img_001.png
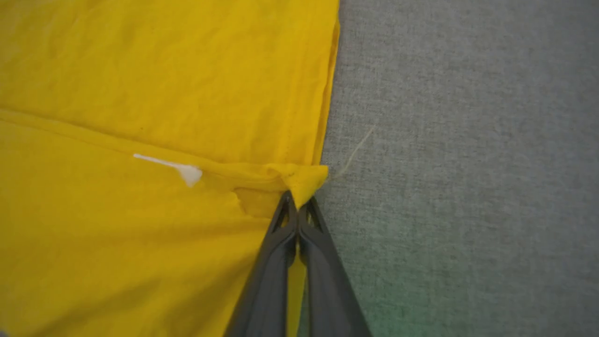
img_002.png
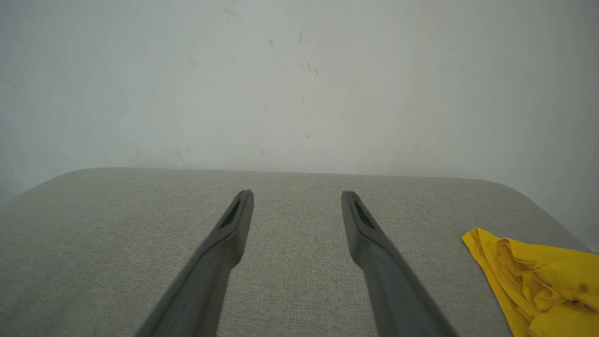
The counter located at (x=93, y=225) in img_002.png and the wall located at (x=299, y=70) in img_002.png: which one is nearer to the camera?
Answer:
the counter
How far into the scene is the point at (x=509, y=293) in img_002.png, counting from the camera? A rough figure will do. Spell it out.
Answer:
two hundred nineteen millimetres
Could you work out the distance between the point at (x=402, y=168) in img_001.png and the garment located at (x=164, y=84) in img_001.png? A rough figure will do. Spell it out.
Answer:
one hundred twenty millimetres
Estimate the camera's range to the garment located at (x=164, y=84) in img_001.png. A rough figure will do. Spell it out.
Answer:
one hundred eleven millimetres
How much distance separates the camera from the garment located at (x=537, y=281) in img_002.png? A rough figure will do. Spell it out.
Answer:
two hundred six millimetres
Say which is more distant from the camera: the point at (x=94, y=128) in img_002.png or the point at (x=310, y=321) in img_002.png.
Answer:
the point at (x=94, y=128) in img_002.png
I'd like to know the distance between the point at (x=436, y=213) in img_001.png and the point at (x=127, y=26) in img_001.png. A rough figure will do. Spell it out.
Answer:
one hundred eighty-two millimetres
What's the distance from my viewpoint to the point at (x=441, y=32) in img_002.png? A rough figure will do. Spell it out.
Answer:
four hundred twenty-five millimetres
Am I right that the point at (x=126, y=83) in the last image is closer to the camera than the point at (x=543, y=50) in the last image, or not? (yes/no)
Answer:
no
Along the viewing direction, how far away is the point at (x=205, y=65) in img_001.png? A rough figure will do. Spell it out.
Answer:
one hundred fourteen millimetres
